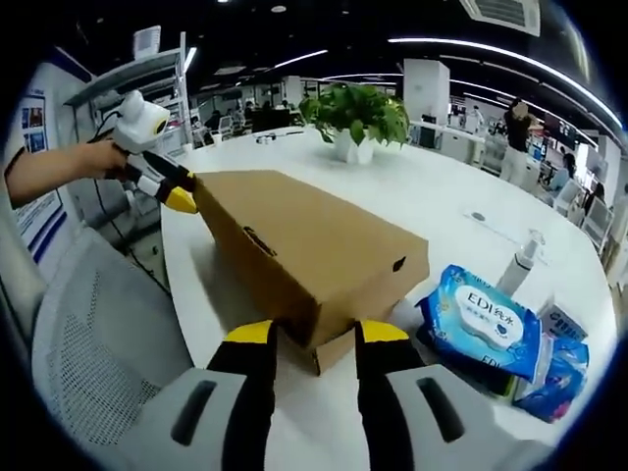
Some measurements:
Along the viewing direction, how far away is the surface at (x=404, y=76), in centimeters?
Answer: Roughly 386.8cm from the viewpoint.
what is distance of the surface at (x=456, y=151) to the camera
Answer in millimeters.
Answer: About 2287mm.
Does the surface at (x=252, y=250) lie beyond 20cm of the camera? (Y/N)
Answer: N
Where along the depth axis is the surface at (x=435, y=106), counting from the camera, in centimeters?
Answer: Roughly 371.2cm.
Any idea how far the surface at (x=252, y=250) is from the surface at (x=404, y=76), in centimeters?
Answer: Just about 601.4cm.
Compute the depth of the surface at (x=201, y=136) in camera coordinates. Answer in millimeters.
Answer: 4122mm, roughly.
